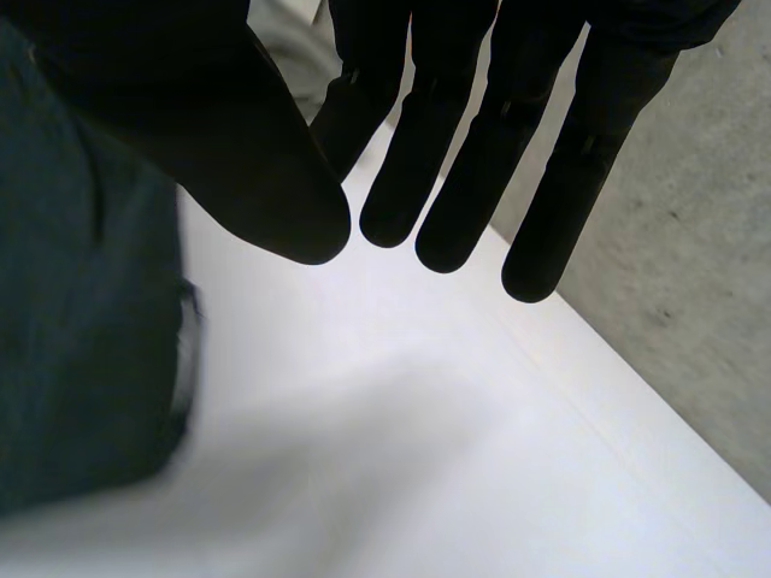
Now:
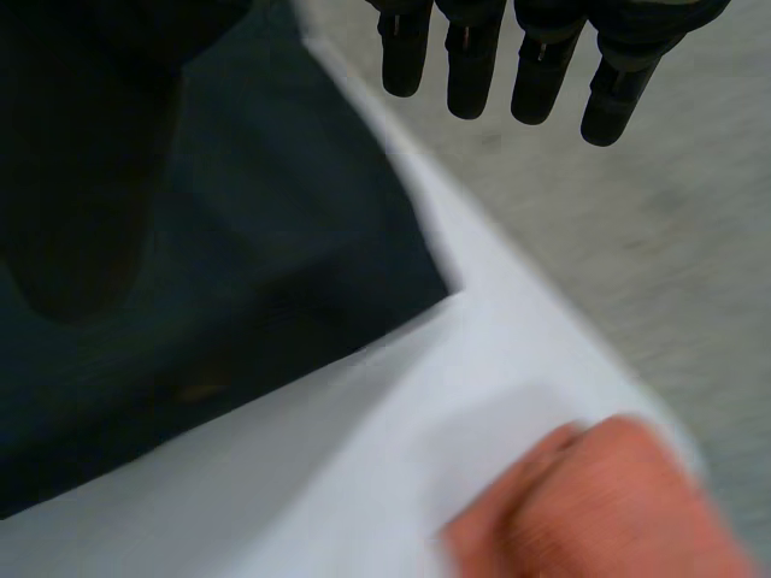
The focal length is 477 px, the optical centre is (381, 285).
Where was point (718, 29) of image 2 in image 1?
out of view
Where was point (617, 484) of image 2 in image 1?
out of view
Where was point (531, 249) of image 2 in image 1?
[712, 432]
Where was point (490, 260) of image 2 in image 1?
[669, 450]
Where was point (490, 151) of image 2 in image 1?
[659, 328]
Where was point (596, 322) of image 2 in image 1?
out of view
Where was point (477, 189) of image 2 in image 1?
[645, 364]
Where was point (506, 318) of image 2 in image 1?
[698, 528]
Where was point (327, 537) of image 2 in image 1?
out of view
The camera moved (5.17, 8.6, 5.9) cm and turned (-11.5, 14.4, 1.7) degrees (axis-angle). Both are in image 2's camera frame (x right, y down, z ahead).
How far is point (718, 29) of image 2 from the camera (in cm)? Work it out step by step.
Same point in image 1: out of view, so can't triangulate
Estimated depth ≈ 44.3 cm
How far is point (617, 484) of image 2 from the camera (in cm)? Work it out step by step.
Same point in image 1: out of view, so can't triangulate
Estimated depth ≈ 27.6 cm
